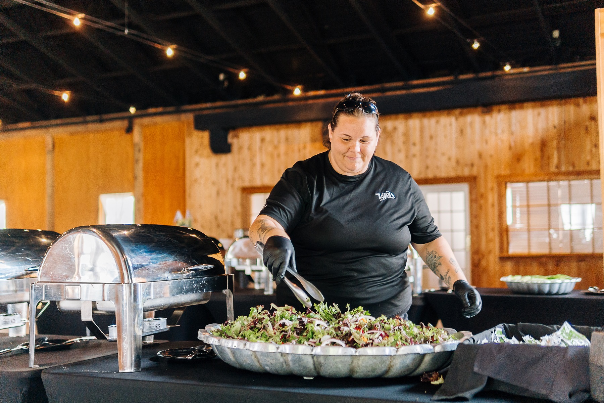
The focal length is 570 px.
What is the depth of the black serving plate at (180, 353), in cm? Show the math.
Opposite edges: (151, 358), (213, 351)
Actual size ≈ 17.0 cm
Size in pixels = √((213 - 151)² + (358 - 351)²) = 62 px
Distance = focal length × actual size / size in pixels = 570 × 17.0 / 62 = 156.3 cm
